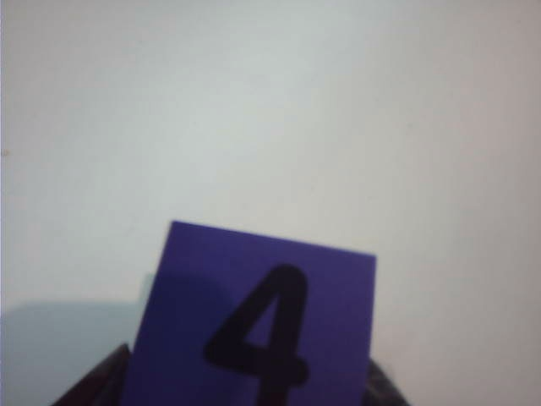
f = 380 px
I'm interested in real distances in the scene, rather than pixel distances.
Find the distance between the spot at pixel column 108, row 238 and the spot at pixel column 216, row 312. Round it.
~12 cm

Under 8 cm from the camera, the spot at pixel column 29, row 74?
nope

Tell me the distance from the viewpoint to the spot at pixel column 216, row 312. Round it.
~8 cm

